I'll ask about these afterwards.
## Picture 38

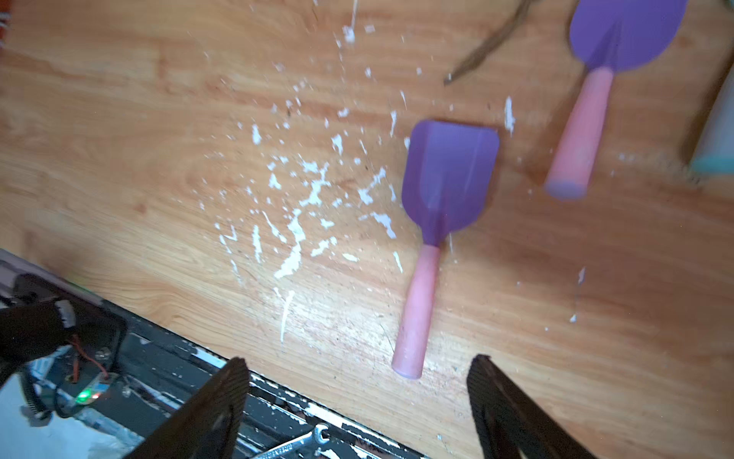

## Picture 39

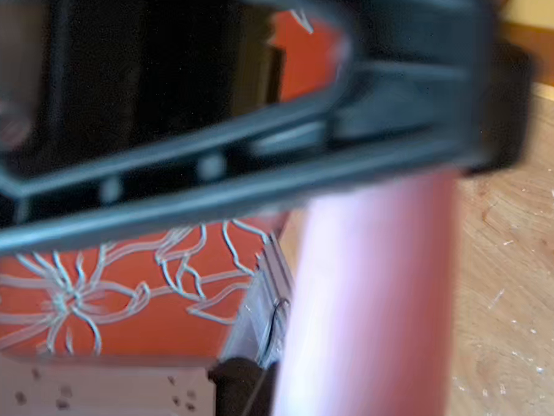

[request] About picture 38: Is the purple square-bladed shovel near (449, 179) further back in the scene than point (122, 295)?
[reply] no
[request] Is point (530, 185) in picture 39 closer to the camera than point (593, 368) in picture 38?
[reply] no
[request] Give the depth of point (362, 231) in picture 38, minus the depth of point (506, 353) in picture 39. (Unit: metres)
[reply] -0.057 metres
